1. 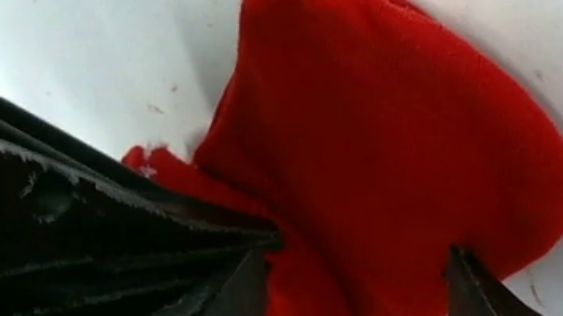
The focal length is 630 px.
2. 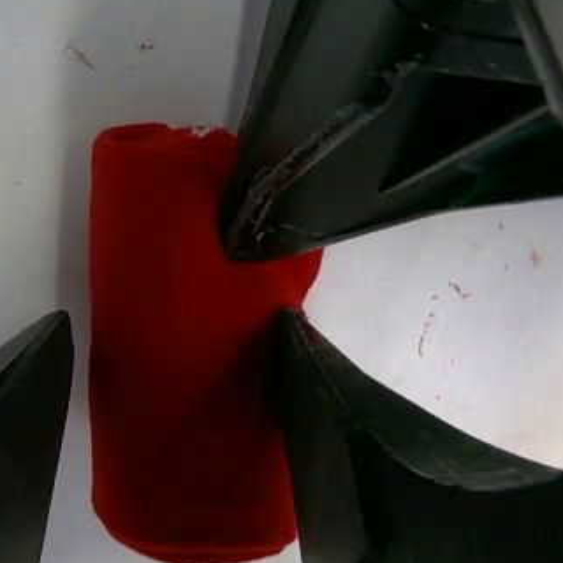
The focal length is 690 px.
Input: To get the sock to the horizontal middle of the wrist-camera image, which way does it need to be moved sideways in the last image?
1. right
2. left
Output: 1
